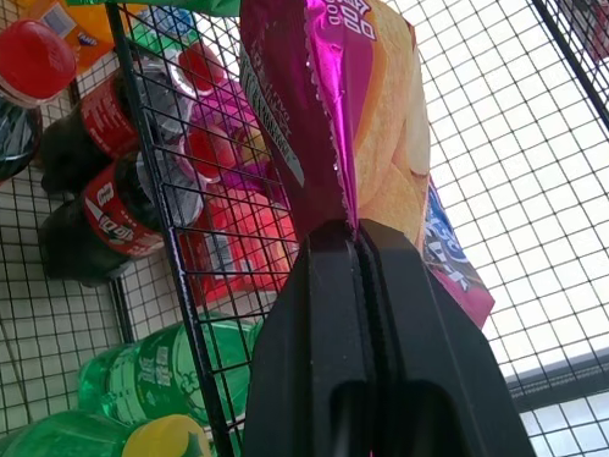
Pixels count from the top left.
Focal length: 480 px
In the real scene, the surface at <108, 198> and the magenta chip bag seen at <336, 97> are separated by 0.221m, point to point.
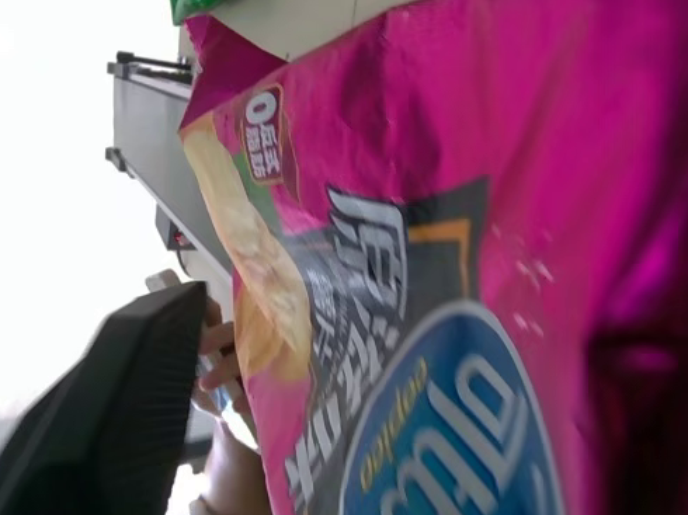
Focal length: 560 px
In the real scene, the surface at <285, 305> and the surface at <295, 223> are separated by 0.025m, point to point.
